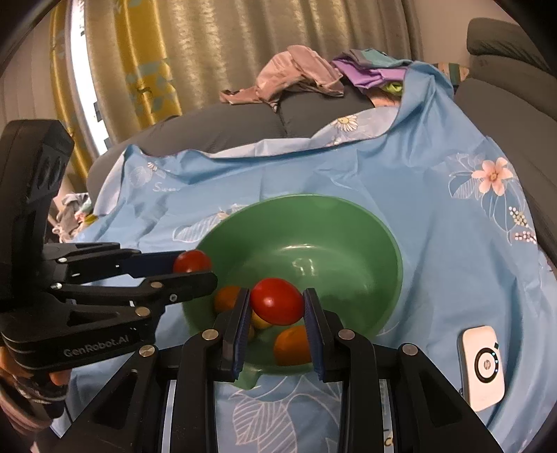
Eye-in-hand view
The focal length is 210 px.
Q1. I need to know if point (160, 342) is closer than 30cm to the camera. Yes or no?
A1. Yes.

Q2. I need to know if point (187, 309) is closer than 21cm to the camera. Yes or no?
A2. Yes.

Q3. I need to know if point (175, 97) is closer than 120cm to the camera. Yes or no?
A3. Yes.

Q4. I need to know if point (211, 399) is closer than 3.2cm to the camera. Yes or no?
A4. No.

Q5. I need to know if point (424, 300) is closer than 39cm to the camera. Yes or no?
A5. Yes.

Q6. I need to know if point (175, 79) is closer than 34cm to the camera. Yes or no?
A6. No.

